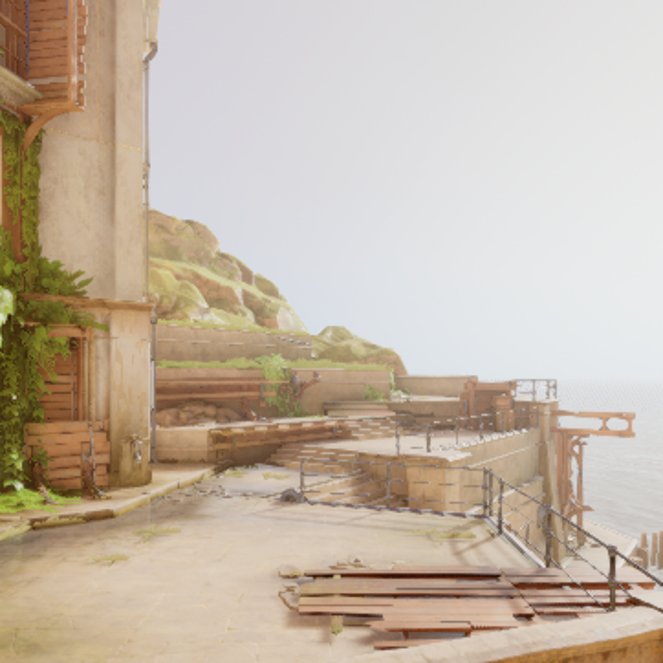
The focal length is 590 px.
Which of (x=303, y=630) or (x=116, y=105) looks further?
(x=116, y=105)

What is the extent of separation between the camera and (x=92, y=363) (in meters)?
14.1

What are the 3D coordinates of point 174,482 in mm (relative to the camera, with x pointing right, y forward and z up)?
(-3921, 14447, -3851)

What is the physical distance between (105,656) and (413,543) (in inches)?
219

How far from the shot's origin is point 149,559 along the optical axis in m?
9.02

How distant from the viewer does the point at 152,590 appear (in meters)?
7.69

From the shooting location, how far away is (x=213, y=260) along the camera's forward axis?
3623 centimetres

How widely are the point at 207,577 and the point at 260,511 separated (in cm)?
405

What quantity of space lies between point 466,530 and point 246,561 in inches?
169

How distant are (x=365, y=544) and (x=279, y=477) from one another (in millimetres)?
6799

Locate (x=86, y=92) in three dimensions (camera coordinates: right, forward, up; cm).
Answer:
(-587, 1464, 565)

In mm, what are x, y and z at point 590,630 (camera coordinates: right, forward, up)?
(1778, 3853, -2070)

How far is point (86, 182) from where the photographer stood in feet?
47.4

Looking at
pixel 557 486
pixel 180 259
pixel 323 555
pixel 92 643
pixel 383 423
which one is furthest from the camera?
pixel 180 259

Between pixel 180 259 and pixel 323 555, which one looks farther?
pixel 180 259

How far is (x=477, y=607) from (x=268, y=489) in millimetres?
8625

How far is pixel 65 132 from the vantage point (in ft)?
46.6

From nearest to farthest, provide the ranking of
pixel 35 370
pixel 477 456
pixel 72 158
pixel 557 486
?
pixel 35 370 < pixel 72 158 < pixel 477 456 < pixel 557 486

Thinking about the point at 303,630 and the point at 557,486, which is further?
the point at 557,486

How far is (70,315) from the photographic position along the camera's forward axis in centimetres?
1373

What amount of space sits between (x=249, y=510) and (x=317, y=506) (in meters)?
1.50

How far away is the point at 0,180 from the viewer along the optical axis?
1298cm

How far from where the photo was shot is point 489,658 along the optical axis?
11.5 feet
